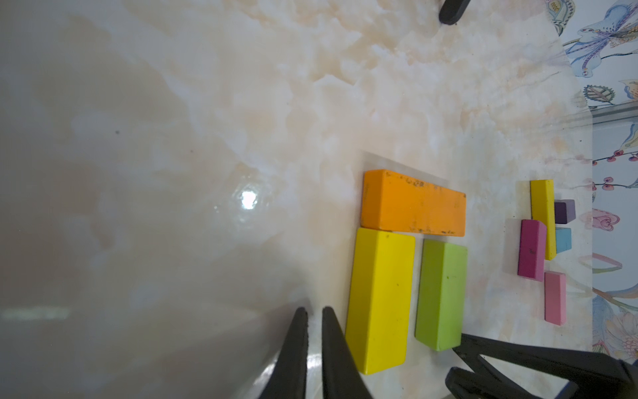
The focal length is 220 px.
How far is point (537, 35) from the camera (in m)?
0.307
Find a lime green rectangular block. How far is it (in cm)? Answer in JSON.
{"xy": [442, 293], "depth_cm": 13.5}
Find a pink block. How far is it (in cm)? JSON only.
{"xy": [555, 298], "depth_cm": 29.3}
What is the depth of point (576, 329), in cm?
40.6
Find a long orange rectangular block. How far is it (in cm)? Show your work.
Pixel: (414, 203)
Edges: (412, 232), (416, 178)
Apparent size = √((416 − 412)² + (232 − 178)²) = 54 px
True size ≈ 2.8 cm
Distance from the camera = focal length × true size ÷ apparent size = 220 × 2.8 ÷ 54 = 11.4 cm
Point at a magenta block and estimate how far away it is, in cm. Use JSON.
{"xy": [531, 249], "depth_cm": 24.4}
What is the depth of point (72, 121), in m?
0.061
